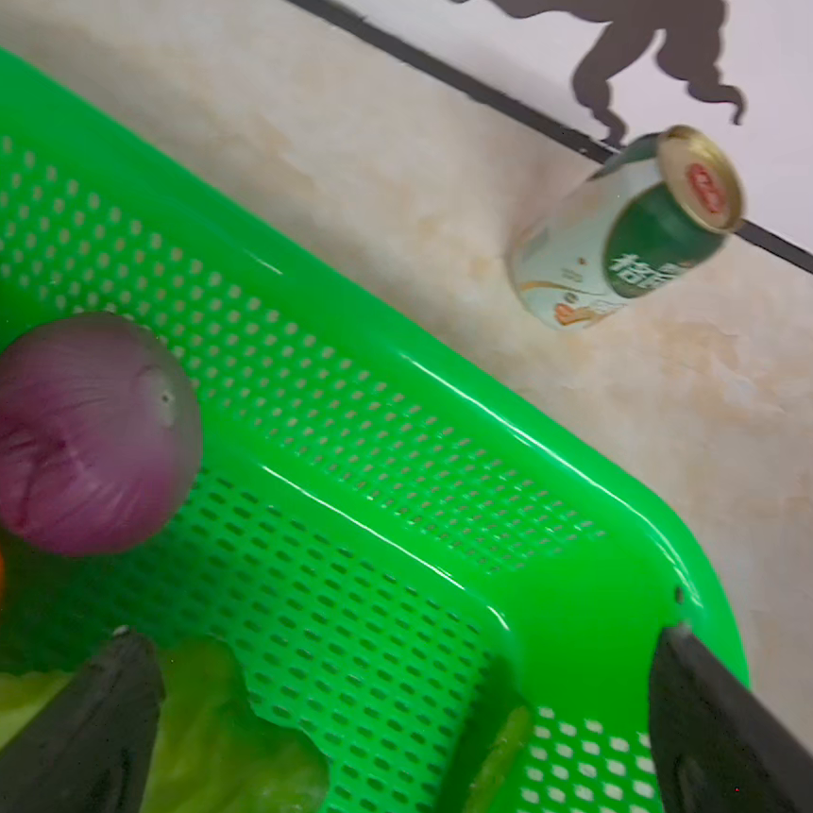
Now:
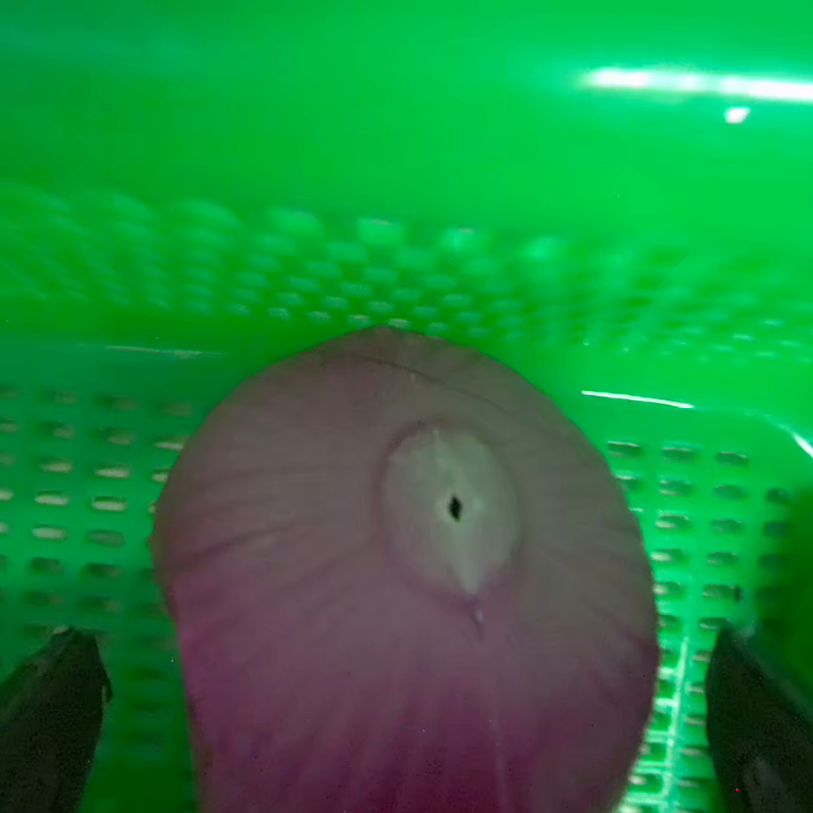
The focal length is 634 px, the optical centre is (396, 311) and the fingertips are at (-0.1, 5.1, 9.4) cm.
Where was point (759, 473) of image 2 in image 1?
[482, 640]
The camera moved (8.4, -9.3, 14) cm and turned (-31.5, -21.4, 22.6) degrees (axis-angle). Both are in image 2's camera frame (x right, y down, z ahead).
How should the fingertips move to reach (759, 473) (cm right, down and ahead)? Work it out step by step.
Match in image 1: (482, 640)
Lens distortion: small, but non-square pixels can throw off triangulation
Depth ≈ 13.3 cm
Right of the camera ≈ 7.6 cm
Down from the camera ≈ 3.2 cm
From the fingertips = (right, down, depth) − fingertips = (7.6, 3.2, 13.3) − (-0.1, 5.1, 9.4) = (7.7, -1.9, 3.9) cm
Is that point where the fingertips would close? no
